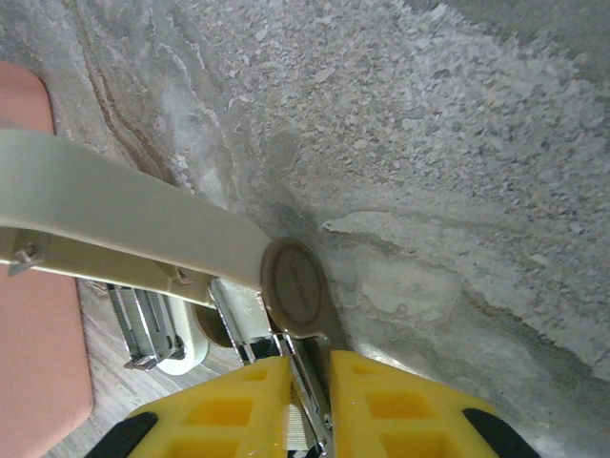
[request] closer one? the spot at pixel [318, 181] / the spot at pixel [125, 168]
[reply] spot at pixel [125, 168]
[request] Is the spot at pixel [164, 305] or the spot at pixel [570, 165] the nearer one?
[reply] spot at pixel [570, 165]
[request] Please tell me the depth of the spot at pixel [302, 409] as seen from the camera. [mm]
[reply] 96
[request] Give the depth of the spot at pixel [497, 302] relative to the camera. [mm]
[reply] 86
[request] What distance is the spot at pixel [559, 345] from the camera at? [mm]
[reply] 81
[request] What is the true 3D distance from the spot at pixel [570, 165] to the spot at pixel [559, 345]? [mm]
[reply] 39
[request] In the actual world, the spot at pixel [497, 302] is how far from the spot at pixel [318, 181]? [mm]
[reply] 53
